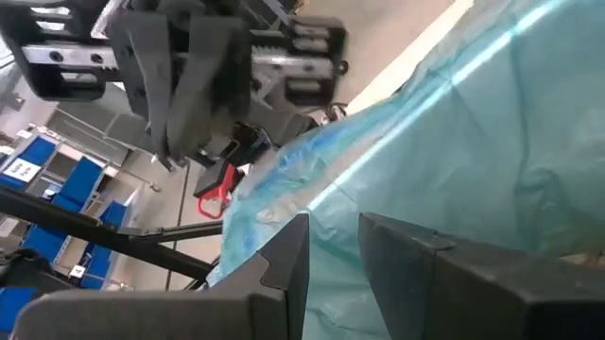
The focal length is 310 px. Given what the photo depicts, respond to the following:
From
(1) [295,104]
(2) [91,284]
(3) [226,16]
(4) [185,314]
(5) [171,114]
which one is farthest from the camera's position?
(2) [91,284]

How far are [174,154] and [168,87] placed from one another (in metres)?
0.033

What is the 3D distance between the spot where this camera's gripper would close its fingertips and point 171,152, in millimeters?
74

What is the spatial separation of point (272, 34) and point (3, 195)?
1.788 ft

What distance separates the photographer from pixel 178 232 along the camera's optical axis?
587mm

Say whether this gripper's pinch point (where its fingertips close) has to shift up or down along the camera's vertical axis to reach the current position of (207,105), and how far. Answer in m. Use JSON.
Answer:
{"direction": "up", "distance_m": 0.052}

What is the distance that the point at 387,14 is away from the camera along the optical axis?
2332mm

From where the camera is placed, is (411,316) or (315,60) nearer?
(411,316)

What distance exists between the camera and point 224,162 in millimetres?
2359

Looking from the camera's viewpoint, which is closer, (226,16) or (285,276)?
(285,276)

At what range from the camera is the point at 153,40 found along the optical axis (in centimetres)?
14.8

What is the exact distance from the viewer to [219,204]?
235.9 centimetres

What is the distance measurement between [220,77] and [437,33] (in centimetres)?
57.6

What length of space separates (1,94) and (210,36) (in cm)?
484.8

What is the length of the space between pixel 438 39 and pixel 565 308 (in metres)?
0.656

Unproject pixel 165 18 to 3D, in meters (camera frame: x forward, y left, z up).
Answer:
(0.151, 0.069, 0.077)

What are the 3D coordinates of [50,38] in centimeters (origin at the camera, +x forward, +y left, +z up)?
(16.9, 14.1, 7.5)

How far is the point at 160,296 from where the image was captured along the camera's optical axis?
37 mm

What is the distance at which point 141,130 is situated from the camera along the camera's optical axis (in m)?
2.733

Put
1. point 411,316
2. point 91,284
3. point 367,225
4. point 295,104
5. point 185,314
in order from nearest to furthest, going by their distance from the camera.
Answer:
point 185,314, point 411,316, point 367,225, point 295,104, point 91,284

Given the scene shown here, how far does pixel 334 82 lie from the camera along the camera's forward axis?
0.665 feet

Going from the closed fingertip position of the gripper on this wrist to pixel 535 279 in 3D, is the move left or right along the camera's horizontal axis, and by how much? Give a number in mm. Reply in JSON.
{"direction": "right", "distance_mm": 21}

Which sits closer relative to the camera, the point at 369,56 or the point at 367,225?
the point at 367,225

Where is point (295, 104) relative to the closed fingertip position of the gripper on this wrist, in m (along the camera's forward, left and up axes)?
(0.098, 0.016, 0.064)

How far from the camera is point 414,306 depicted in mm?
60

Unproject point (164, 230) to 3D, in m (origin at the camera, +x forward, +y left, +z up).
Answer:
(0.589, 0.269, -0.114)

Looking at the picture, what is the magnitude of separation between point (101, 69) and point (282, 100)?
0.111 meters
